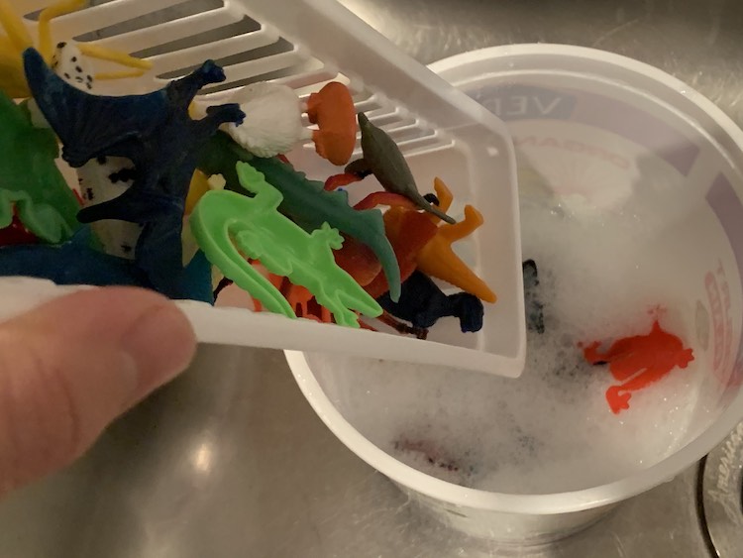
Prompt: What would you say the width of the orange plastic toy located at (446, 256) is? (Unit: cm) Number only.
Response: 2

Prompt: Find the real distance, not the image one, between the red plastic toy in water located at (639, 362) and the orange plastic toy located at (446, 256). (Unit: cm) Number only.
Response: 8

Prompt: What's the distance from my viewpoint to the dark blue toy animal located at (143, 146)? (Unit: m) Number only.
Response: 0.22

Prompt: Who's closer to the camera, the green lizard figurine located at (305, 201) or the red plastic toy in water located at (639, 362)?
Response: green lizard figurine

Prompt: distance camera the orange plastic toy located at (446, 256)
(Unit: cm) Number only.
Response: 29

